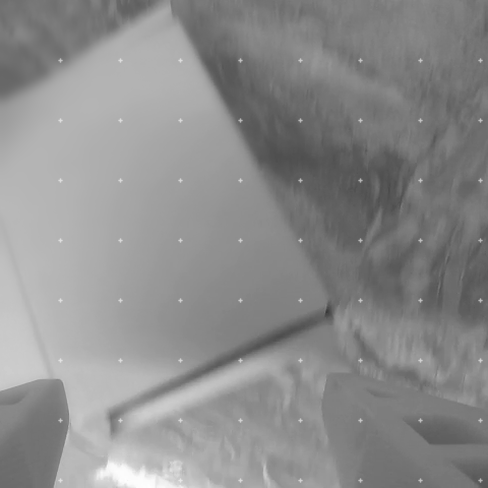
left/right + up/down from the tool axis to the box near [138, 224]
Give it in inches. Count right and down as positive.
[-0.8, -0.6]
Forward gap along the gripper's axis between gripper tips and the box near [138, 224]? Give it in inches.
2.8
